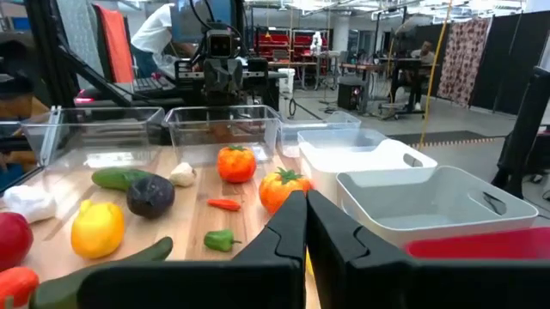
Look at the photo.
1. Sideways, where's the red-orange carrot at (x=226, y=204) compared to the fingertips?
left by 0.090 metres
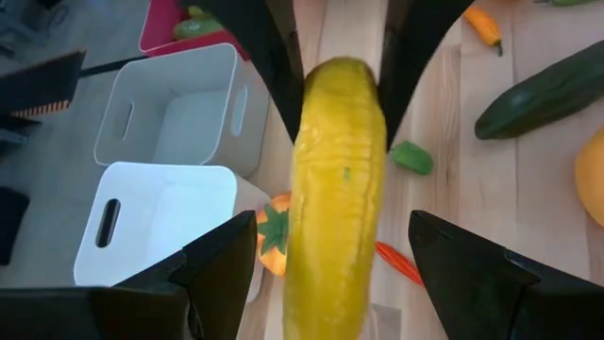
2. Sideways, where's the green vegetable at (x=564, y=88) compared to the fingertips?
right by 0.191 metres
